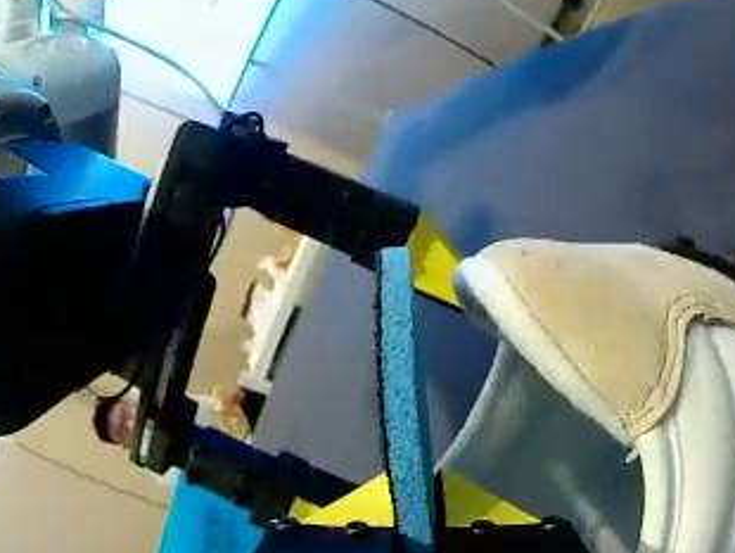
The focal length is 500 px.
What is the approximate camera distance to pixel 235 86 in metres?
1.764

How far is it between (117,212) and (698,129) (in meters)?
0.246

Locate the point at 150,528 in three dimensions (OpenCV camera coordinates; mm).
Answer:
(-1155, 1280, 2192)

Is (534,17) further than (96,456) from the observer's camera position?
No

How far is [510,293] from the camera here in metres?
0.084

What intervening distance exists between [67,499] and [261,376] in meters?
1.382

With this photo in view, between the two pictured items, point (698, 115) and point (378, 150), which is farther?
point (378, 150)

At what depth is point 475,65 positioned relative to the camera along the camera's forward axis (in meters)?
2.076

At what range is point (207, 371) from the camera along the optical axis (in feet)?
8.231

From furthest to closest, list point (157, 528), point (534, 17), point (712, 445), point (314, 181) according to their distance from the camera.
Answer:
point (157, 528) → point (534, 17) → point (314, 181) → point (712, 445)

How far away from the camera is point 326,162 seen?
2189 millimetres

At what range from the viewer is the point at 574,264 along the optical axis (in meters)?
0.086

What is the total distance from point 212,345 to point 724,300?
256.5 cm

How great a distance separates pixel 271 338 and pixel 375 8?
4.642 ft

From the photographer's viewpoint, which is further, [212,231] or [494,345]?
[494,345]

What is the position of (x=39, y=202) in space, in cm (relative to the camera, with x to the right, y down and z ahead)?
(-8.7, -1.9, 11.0)

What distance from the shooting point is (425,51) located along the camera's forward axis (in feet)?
6.637

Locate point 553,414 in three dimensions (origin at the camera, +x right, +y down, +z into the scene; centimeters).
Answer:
(4.8, 3.6, 12.1)

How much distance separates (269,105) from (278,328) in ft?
3.110

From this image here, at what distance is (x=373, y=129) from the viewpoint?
214.5 cm

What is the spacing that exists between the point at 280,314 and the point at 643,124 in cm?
165.1

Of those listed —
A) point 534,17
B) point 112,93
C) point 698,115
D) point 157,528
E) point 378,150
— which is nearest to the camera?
point 698,115

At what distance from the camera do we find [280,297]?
180.6 centimetres
